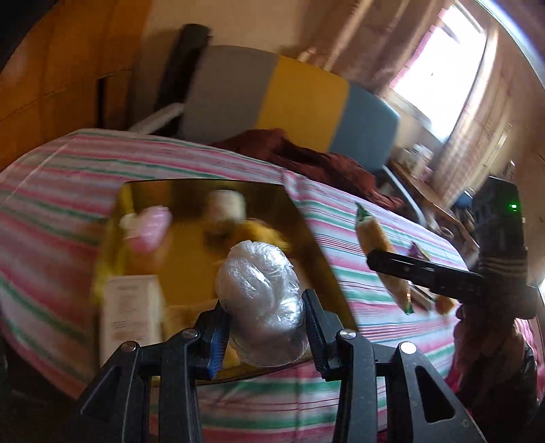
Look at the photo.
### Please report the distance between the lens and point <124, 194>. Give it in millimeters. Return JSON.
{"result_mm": 261}

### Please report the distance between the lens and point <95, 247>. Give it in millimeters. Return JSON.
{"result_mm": 227}

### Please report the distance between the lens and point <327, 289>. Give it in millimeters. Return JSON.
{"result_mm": 262}

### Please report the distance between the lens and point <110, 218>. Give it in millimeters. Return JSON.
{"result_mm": 212}

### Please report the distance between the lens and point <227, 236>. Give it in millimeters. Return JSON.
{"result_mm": 313}

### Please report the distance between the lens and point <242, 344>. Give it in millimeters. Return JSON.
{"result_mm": 96}

